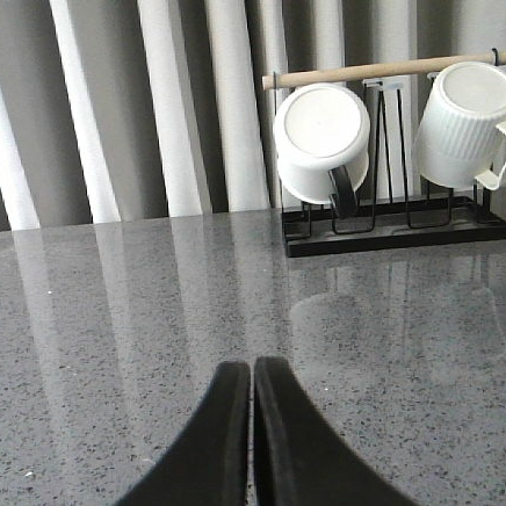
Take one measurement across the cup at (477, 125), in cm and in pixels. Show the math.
True size ≈ 11.8 cm
Endpoints: (457, 188), (497, 68)
Size in pixels = sqrt((497 - 457)^2 + (188 - 68)^2) = 126 px
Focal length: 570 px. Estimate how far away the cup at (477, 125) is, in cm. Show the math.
Depth = focal length * true size / size in pixels = 570 * 11.8 / 126 = 53.4 cm
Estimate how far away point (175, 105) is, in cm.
73.7
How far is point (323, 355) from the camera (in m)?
0.39
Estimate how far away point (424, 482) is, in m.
0.27
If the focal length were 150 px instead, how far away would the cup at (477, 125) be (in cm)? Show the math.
Depth = focal length * true size / size in pixels = 150 * 11.8 / 126 = 14.0 cm
